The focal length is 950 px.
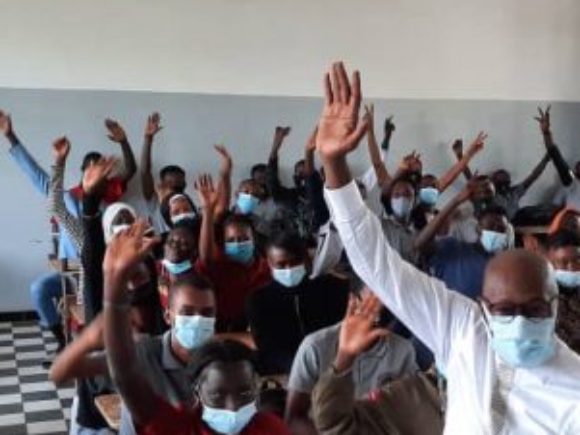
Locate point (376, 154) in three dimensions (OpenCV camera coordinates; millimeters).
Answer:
(639, -456, 7007)

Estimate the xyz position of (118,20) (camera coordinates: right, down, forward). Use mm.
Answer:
(-1369, -1596, 8215)

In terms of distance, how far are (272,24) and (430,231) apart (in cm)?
362

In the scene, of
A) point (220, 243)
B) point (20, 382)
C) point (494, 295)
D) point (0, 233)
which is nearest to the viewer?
point (494, 295)

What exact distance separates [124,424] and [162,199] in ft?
13.8

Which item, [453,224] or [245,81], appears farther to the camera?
[245,81]

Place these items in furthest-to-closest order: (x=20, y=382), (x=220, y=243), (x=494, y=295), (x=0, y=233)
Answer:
(x=0, y=233)
(x=20, y=382)
(x=220, y=243)
(x=494, y=295)

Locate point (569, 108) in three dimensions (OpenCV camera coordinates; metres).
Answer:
(2.85, -1.12, 9.58)

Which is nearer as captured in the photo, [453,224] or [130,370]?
[130,370]

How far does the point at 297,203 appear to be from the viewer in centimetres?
825

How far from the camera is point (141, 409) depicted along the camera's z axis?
2386 mm

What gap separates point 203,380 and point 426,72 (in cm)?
709

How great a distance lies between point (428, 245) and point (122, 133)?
9.68 feet

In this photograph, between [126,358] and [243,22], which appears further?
[243,22]

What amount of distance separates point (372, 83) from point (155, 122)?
2.31 m

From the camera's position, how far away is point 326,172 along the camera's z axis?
2.17m

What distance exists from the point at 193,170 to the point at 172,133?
36 centimetres

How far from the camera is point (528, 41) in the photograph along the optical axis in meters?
9.40

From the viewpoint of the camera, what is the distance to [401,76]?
29.6ft

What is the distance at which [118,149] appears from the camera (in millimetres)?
8314

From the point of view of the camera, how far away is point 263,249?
18.5ft

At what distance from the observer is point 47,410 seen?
577 centimetres

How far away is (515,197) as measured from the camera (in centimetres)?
889
